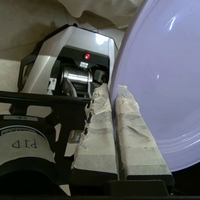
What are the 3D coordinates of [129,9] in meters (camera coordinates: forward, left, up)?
(0.709, -0.114, 0.352)

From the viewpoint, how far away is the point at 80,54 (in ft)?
2.84

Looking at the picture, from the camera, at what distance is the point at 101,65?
947mm

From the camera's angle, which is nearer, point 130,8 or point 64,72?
point 130,8

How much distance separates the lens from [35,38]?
0.98 meters

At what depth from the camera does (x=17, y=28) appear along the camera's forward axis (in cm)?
93.2

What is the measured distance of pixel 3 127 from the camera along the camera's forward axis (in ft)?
0.84

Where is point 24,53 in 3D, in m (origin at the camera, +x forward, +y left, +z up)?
(0.983, 0.415, 0.253)

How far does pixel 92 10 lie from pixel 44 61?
30.6 cm

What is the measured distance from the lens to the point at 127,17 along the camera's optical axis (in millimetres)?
741

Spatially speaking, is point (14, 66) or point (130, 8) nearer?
point (130, 8)

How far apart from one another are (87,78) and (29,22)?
0.43 meters

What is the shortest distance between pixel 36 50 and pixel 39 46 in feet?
0.08

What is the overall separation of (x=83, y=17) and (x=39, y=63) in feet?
1.43

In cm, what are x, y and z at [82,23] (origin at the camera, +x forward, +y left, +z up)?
(106.8, 10.2, 45.3)

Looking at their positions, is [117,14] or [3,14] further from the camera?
[3,14]

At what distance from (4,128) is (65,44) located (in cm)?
63.9

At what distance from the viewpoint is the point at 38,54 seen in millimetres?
818

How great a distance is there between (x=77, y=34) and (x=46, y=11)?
284 mm

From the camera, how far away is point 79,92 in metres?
0.88

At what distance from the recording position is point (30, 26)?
3.136 feet
